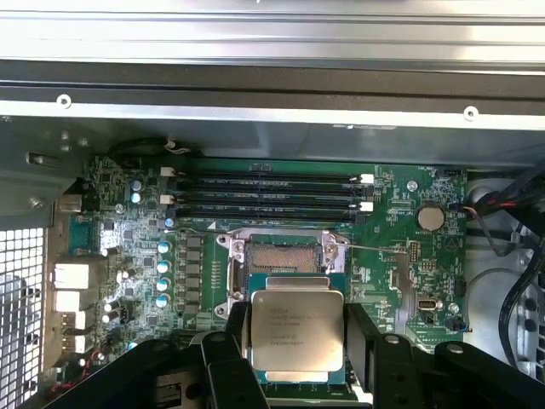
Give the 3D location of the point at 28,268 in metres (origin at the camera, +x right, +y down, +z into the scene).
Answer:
(-0.157, 0.039, 0.213)

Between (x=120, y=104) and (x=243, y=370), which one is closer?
(x=243, y=370)

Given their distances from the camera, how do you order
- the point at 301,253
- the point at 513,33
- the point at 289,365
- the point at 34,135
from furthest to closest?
1. the point at 513,33
2. the point at 301,253
3. the point at 34,135
4. the point at 289,365

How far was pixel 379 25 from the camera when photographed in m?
0.28

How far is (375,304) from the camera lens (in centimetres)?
26.2

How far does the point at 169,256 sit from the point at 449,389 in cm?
21.6

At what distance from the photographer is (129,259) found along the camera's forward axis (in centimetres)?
26.4

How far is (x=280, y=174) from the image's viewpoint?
0.26 metres

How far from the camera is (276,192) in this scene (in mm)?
261

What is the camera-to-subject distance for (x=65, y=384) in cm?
24.0

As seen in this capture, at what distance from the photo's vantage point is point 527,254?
0.894 feet

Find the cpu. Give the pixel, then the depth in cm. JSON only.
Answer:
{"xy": [295, 317], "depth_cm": 13.8}

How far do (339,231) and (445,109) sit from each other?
16.0 centimetres

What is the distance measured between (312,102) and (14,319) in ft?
0.72

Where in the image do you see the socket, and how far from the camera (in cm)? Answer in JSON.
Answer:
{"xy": [284, 256], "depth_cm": 25.6}

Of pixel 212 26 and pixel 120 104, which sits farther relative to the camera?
pixel 212 26

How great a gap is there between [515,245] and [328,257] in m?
0.16

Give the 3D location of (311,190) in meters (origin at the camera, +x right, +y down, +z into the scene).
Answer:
(0.030, -0.014, 0.261)

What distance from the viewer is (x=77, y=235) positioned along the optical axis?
256mm
